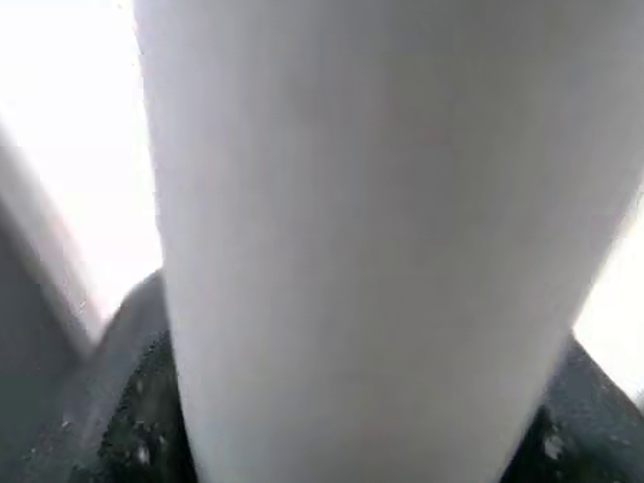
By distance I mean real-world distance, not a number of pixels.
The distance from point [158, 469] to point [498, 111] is 1.9 in.
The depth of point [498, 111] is 1.7 in.
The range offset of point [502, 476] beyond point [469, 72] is 1.0 in.
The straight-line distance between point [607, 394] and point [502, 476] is 0.6 in.
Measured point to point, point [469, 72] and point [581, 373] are 1.6 in apart.
